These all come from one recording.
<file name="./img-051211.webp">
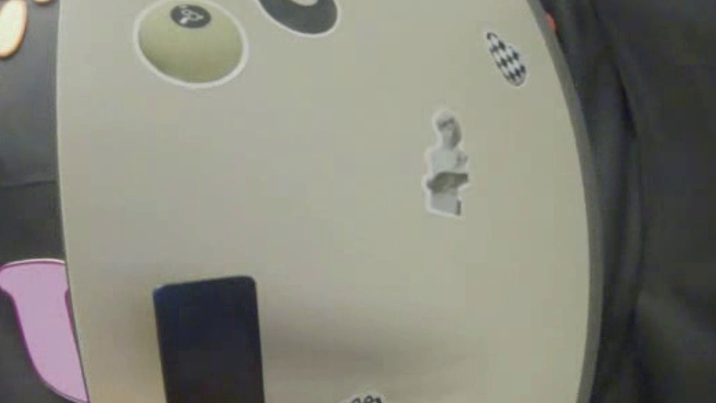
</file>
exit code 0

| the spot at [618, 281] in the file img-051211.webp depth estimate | 40 inches. |
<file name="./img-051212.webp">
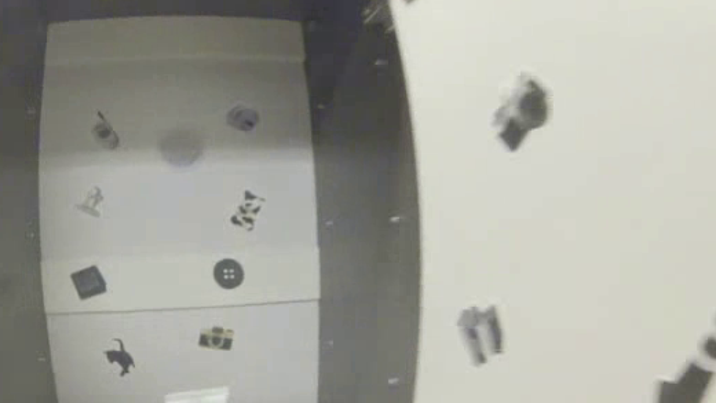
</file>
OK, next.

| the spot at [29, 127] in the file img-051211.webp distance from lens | 23 inches. |
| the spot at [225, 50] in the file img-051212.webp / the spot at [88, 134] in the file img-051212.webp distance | 9 inches. |
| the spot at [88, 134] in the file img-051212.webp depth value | 19 inches. |
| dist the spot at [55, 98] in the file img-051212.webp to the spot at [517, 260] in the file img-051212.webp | 21 inches. |
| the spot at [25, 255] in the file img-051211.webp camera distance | 22 inches. |
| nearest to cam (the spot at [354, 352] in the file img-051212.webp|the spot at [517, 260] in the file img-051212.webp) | The spot at [517, 260] in the file img-051212.webp. |
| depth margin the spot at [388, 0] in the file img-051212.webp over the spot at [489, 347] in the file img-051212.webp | 4 inches. |
